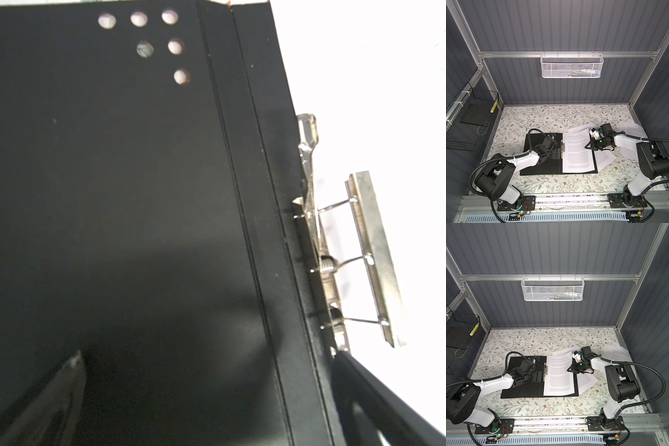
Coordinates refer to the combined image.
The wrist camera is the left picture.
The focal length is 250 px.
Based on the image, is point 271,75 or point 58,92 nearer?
point 58,92

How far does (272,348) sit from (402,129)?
0.133 meters

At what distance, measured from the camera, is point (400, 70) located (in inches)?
5.97

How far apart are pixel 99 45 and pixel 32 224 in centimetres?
8.2

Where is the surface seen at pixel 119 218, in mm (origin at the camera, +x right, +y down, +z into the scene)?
(-45, -2, 107)

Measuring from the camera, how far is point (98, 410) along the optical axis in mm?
97

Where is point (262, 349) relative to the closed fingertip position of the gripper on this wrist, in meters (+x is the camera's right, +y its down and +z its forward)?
(0.024, 0.002, 0.020)

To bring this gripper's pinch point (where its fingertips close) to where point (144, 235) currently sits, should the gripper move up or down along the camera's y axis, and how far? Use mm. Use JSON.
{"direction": "up", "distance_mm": 46}

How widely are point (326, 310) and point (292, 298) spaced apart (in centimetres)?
1.6

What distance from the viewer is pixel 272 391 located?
0.370 feet

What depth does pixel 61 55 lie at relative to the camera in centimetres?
10.9

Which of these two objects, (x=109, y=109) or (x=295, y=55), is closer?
(x=109, y=109)

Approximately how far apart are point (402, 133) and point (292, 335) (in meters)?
0.120

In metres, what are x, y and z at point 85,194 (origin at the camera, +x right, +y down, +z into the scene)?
(-0.060, -0.012, 0.105)

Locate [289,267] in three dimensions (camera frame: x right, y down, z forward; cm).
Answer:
(3.1, 2.0, 12.2)

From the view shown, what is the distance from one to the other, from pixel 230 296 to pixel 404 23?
0.598 ft

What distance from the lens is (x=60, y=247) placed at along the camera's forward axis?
3.96 inches

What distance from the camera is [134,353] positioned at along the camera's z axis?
10.2 cm

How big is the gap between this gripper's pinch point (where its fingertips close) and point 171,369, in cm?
2.0

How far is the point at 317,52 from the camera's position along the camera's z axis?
141 millimetres

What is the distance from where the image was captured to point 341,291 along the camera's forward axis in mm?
126

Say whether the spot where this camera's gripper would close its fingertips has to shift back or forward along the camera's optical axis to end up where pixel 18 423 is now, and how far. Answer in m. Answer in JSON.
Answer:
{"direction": "back", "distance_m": 0.034}

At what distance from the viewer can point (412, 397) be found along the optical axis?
128 mm
